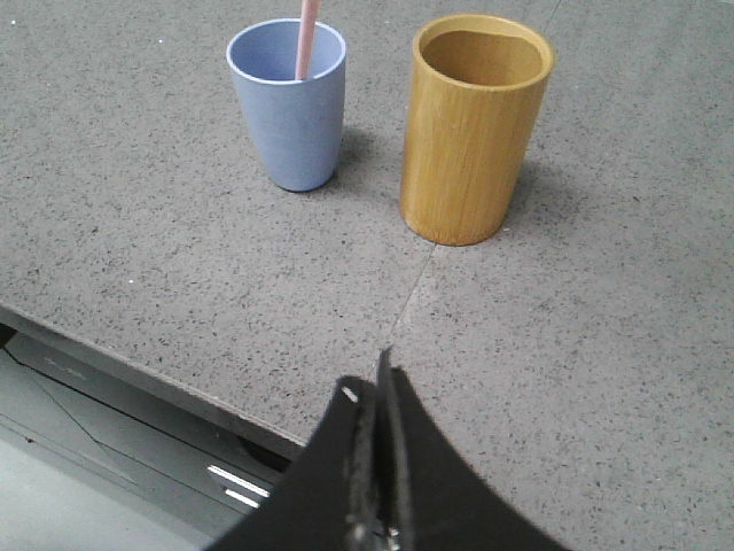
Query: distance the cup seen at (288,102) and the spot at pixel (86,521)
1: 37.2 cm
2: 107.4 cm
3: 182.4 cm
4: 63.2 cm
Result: 2
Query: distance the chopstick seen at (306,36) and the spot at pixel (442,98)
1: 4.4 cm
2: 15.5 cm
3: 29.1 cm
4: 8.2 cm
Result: 4
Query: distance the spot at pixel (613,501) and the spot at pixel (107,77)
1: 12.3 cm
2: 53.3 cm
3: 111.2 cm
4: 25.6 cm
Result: 2
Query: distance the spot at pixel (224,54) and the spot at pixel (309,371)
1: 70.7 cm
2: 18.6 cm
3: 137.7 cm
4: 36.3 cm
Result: 4
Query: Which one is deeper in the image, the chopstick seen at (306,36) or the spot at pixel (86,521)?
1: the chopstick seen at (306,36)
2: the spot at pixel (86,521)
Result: 2
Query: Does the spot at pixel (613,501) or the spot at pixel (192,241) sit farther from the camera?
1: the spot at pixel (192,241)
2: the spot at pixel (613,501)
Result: 1
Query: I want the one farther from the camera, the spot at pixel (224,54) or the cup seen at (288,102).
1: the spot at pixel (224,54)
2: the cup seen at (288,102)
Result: 1
